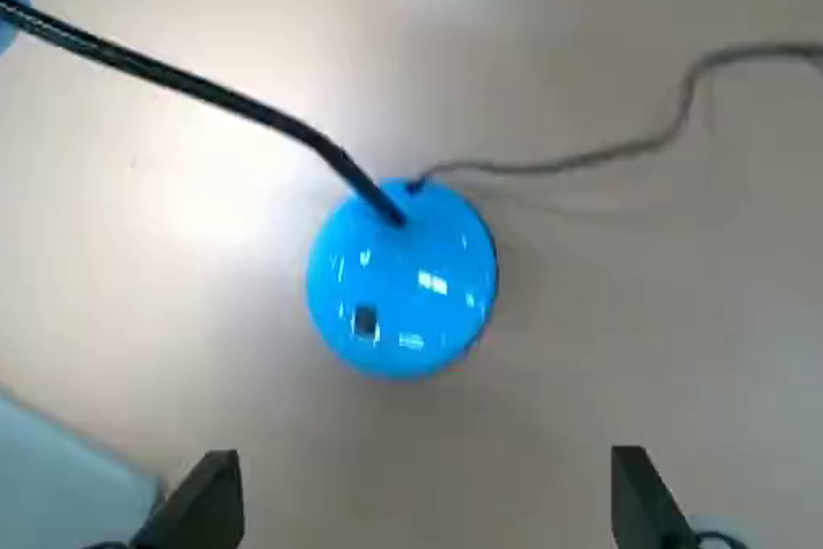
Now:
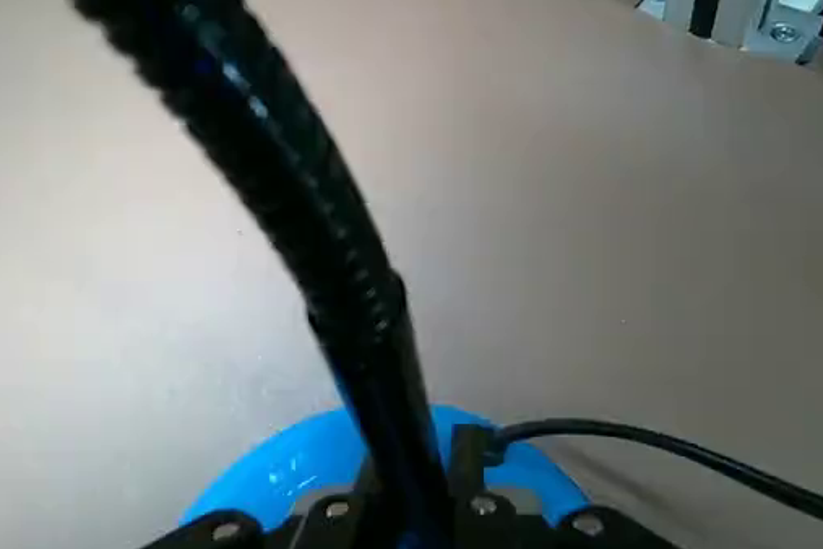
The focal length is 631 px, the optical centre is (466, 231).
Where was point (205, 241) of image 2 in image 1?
[260, 139]
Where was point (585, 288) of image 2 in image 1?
[443, 111]
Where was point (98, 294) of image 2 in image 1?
[222, 180]
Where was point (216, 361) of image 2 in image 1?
[291, 192]
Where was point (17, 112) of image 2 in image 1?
[121, 97]
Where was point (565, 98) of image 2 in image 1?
[417, 5]
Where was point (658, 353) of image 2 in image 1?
[479, 132]
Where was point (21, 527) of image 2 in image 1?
[242, 277]
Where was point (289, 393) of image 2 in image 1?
[328, 196]
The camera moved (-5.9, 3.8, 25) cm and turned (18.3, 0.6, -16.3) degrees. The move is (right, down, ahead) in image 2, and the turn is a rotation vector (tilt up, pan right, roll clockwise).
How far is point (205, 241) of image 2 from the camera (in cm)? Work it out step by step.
In image 1: (260, 139)
Lens distortion: small
Corrected for the turn = (260, 139) rotated by (-18.3, -0.6, 16.3) degrees = (260, 284)
Parallax in x = 260 - 205 = 55 px
Pixels from centre = 260 - 466 = -206 px
Depth = (focal length * move right - pixels from centre * move ahead) / parallax = (631 * (-5.9) - (-206) * 25) / 55 = (-3722.9 - (-5150)) / 55 = 1427.1 / 55 = 25.9 cm
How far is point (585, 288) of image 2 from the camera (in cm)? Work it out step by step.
In image 1: (443, 111)
Lens distortion: small
Corrected for the turn = (443, 111) rotated by (-18.3, -0.6, 16.3) degrees = (442, 309)
Parallax in x = 442 - 585 = -143 px
Pixels from centre = 442 - 466 = -24 px
Depth = (focal length * move right - pixels from centre * move ahead) / parallax = (631 * (-5.9) - (-24) * 25) / (-143) = (-3722.9 - (-600)) / (-143) = -3122.9 / (-143) = 21.8 cm
